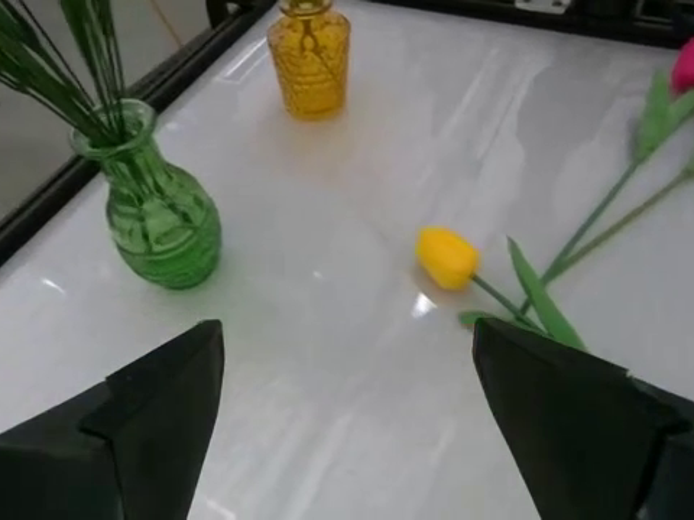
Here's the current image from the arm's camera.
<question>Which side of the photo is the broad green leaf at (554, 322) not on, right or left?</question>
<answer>left</answer>
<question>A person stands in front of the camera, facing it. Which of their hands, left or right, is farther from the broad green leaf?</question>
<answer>right</answer>
